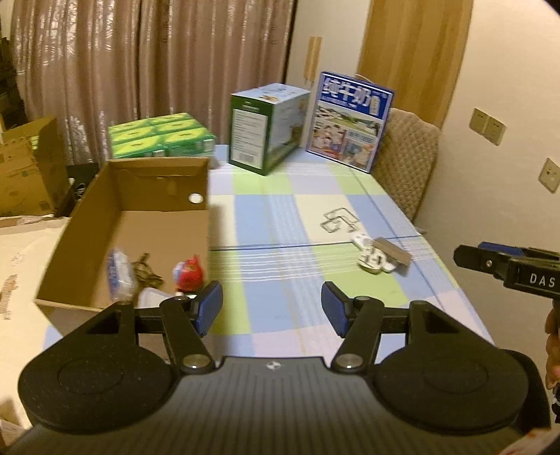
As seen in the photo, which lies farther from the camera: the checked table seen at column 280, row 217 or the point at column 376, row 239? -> I'd go with the checked table seen at column 280, row 217.
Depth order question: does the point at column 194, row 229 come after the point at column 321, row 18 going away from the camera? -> No
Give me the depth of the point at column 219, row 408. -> The camera is 4.4 cm from the point at column 219, row 408.
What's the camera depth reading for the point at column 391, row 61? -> The point at column 391, row 61 sits about 71.6 cm away.
